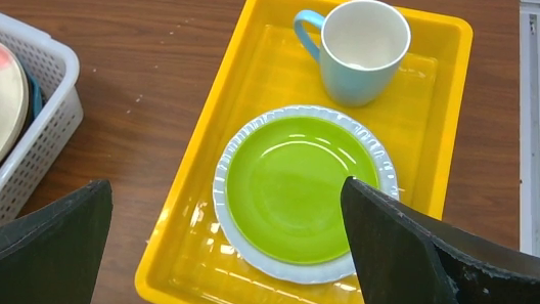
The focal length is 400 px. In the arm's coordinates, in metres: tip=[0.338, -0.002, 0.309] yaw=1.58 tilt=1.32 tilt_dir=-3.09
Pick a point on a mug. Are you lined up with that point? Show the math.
Mug: pixel (365, 33)
Where the gripper would land if it went straight down: (265, 271)
Gap right in the picture ≈ 0.114 m
Gap up in the picture ≈ 0.228 m
Picture right, in the arm's axes = (cos(yaw), sin(yaw)) = (cos(1.58), sin(1.58)) = (-0.009, 1.000)
Picture up, in the arm's axes = (-sin(yaw), cos(yaw)) = (-1.000, -0.009)
Move = gap right * picture right + gap up * picture up = 0.114 * (-0.009, 1.000) + 0.228 * (-1.000, -0.009) = (-0.229, 0.112) m
Target = tip + move = (0.338, -0.002) + (-0.229, 0.112) = (0.109, 0.110) m
Distance to move = sqrt((-0.229)^2 + 0.112^2) = 0.255 m
Lined up (within 0.02 m)? 0.255 >= 0.02, so no
